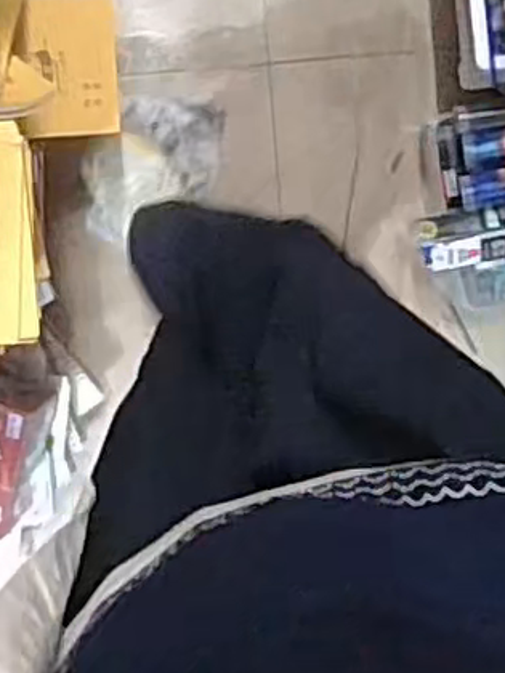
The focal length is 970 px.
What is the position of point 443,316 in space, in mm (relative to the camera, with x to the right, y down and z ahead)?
(226, -26, 1180)

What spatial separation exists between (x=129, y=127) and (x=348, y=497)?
2.538 feet

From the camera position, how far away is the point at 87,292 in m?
1.191

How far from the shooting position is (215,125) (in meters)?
1.132

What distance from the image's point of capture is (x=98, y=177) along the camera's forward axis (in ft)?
3.591

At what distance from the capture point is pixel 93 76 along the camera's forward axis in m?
0.881

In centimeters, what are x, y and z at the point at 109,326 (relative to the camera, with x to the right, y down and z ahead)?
(-17.4, -1.4, 117.3)

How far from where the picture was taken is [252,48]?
1.126 m

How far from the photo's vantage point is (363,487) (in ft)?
1.380

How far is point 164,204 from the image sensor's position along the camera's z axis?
104.5 cm

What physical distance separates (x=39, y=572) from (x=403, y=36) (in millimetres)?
861

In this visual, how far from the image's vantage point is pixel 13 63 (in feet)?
2.292

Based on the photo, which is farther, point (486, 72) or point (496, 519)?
point (486, 72)

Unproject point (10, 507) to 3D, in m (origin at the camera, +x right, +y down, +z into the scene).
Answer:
(-0.253, 0.176, 1.013)

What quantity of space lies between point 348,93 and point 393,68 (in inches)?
2.33

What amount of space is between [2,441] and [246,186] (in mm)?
409

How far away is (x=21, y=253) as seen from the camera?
614 mm

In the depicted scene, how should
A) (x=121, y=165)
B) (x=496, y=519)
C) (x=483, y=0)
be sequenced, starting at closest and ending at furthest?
(x=496, y=519)
(x=483, y=0)
(x=121, y=165)

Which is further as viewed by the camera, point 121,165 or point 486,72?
point 121,165

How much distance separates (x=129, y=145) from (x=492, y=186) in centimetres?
40.3

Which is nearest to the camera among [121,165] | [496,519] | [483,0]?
[496,519]

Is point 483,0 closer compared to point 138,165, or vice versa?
point 483,0

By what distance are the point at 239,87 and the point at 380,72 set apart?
0.549 ft
